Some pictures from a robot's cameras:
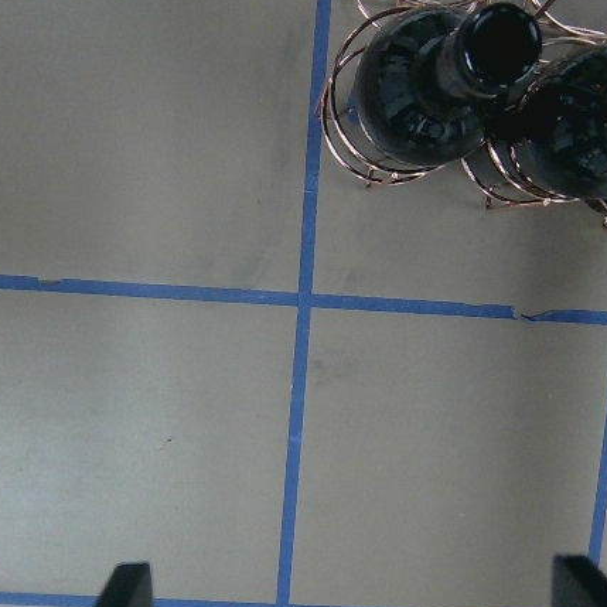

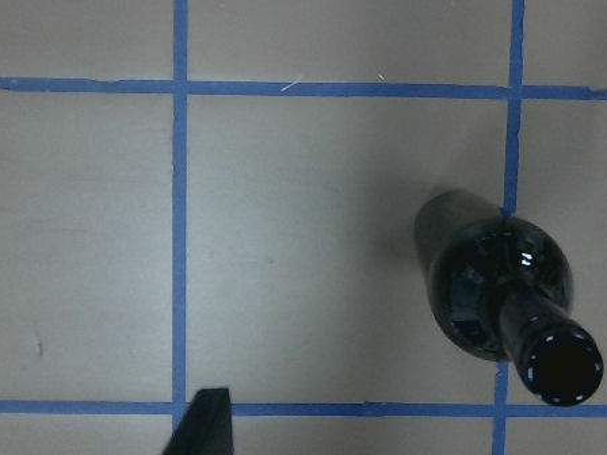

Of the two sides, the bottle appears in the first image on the right.
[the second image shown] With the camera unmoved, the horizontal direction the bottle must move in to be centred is left.
